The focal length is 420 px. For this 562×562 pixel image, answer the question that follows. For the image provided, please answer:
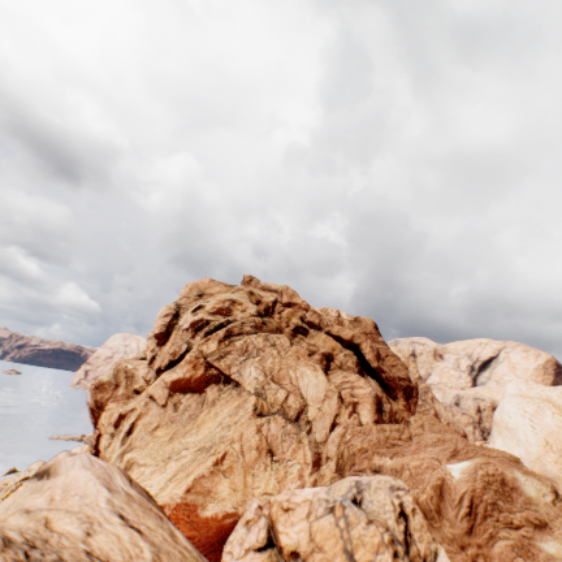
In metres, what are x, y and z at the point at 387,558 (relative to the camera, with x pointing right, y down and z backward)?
(6.26, 16.60, -22.71)

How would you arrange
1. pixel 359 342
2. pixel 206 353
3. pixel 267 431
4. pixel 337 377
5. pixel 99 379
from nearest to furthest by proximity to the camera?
pixel 267 431 < pixel 206 353 < pixel 337 377 < pixel 359 342 < pixel 99 379

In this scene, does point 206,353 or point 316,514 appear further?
point 206,353

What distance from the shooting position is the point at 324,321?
47289 millimetres

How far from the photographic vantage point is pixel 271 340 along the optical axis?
40.6 metres

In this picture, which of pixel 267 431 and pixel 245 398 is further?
pixel 245 398

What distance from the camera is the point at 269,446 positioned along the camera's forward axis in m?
33.2

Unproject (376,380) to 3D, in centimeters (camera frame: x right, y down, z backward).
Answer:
(1122, 1209, -4711)

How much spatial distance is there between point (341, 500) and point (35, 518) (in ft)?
84.5

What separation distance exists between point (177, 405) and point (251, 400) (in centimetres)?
701

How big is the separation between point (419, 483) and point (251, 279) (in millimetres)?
29274

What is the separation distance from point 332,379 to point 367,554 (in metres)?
19.4

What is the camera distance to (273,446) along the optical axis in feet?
109

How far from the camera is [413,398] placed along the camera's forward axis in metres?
50.3

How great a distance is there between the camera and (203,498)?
29.6 m

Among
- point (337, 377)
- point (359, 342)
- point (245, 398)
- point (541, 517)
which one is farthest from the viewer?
point (359, 342)

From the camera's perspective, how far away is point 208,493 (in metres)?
29.9

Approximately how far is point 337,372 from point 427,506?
18297 millimetres

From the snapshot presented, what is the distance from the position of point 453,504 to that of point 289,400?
52.7 feet

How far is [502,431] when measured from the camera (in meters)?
35.2

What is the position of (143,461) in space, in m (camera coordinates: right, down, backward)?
(-11.00, 14.83, -32.78)

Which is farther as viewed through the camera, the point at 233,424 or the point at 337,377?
the point at 337,377

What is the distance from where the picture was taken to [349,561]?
2313 centimetres
